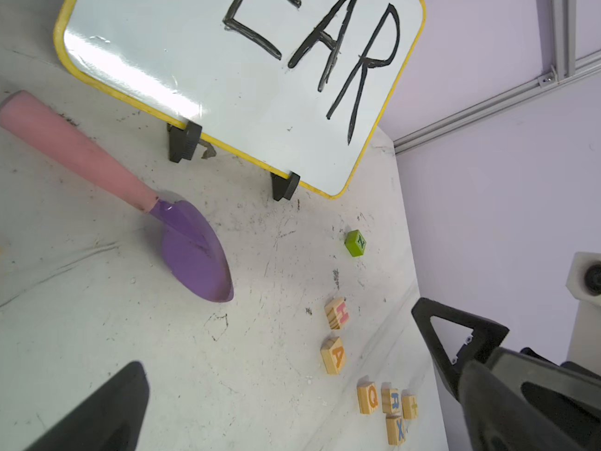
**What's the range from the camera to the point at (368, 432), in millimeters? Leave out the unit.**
436

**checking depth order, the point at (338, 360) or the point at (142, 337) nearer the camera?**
point at (142, 337)

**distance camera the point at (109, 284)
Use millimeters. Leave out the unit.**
230

